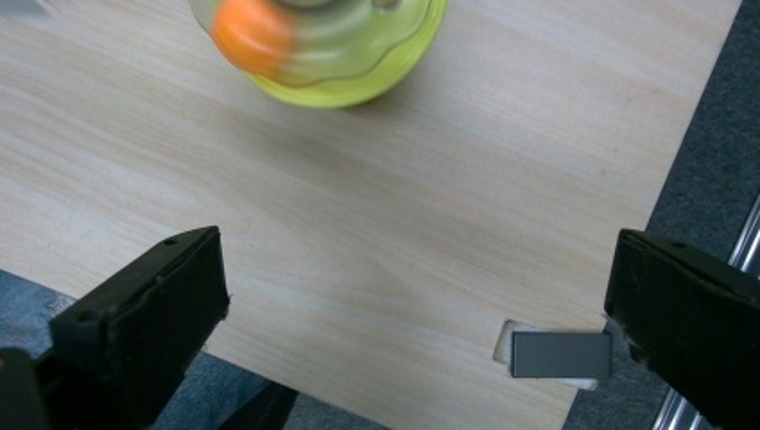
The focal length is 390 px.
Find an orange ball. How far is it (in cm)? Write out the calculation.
Position in the image: (251, 31)
Edge pixels: (214, 21), (293, 47)
Span in pixels = √((293 - 214)² + (47 - 21)²) = 83 px
Actual span ≈ 2.7 cm
Depth = focal length · actual span / span in pixels = 390 · 2.7 / 83 = 12.7 cm
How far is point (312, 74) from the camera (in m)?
0.12
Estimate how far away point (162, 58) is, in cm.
17.4
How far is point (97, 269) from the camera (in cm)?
17.8
